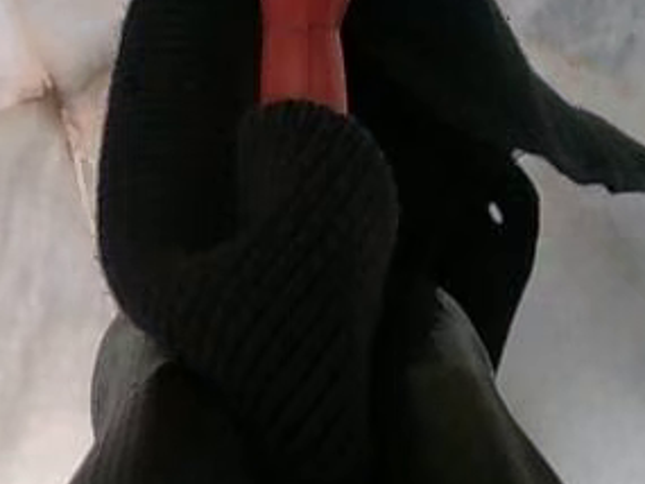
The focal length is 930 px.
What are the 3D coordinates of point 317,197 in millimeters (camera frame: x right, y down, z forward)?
(-1, -3, 67)

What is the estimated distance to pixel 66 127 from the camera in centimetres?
68.0

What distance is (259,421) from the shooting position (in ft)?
0.205

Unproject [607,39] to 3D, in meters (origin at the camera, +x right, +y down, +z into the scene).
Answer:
(0.188, -0.134, 0.641)

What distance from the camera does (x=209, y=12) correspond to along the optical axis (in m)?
0.096

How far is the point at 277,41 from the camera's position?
96 mm

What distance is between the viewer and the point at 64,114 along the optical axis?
26.75 inches

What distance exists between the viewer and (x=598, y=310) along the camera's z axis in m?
0.651

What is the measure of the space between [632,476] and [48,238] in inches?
17.85

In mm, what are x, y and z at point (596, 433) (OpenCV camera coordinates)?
(187, 133, 655)

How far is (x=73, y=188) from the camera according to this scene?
0.682 meters

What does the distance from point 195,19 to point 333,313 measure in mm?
44

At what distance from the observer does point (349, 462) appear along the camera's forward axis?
0.063m

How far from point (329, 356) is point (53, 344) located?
0.664 m

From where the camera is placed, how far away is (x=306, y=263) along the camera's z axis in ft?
0.213
